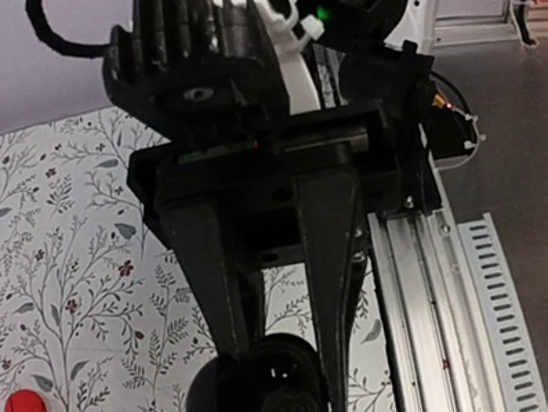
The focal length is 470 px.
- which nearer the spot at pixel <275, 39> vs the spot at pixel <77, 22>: The spot at pixel <275, 39>
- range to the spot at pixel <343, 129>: 164 mm
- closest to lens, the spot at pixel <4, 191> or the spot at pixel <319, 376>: The spot at pixel <319, 376>
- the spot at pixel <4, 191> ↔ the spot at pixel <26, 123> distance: 187 mm
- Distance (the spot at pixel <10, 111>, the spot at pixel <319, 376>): 755 mm
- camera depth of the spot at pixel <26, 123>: 728 mm
